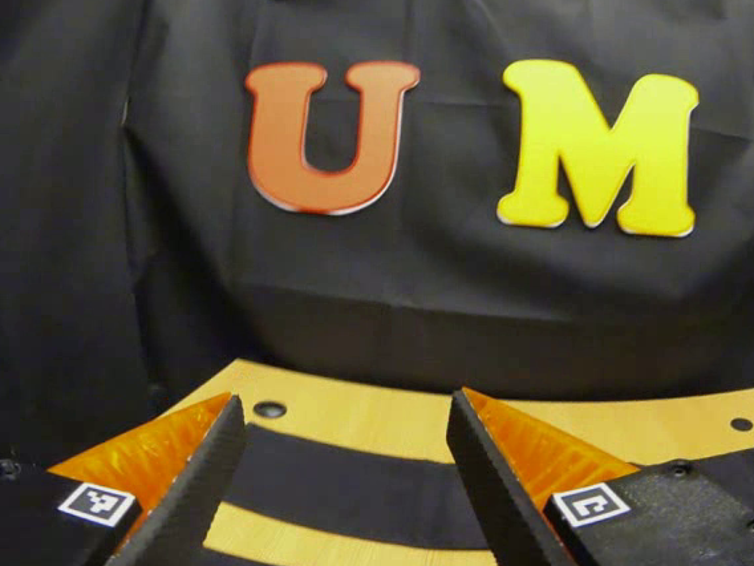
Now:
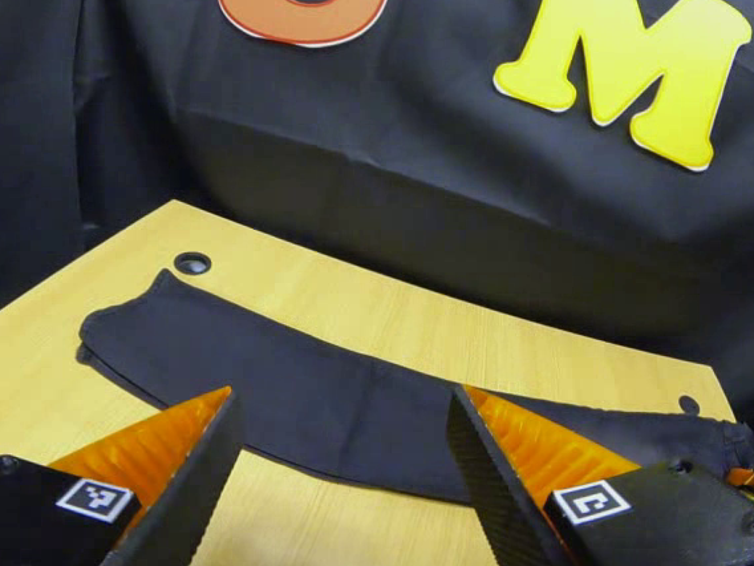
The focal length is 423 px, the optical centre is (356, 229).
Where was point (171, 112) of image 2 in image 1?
[225, 280]
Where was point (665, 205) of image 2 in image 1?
[665, 272]
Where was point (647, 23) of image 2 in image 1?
[609, 124]
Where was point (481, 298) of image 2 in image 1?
[532, 395]
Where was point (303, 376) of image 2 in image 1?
[402, 485]
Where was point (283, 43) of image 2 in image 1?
[316, 213]
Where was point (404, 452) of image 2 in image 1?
hidden
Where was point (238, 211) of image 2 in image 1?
[298, 363]
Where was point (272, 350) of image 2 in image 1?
[370, 469]
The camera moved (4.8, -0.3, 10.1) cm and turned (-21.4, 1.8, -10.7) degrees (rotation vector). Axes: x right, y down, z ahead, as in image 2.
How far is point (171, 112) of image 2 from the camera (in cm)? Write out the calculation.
In image 1: (225, 280)
Lens distortion: too large to triangulate
Estimated depth ≈ 64.7 cm
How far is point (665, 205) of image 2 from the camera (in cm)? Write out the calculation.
In image 1: (665, 272)
Lens distortion: too large to triangulate
Estimated depth ≈ 49.2 cm
